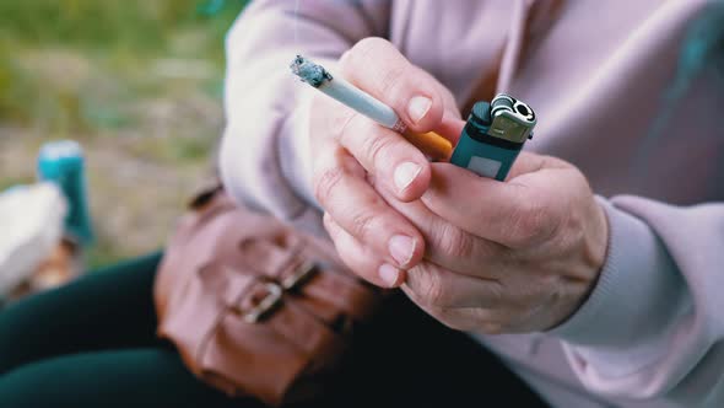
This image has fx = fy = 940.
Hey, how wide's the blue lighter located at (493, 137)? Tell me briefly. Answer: The blue lighter located at (493, 137): about 2.5 cm.
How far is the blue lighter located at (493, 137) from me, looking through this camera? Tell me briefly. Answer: Somewhere near 39.2 cm.
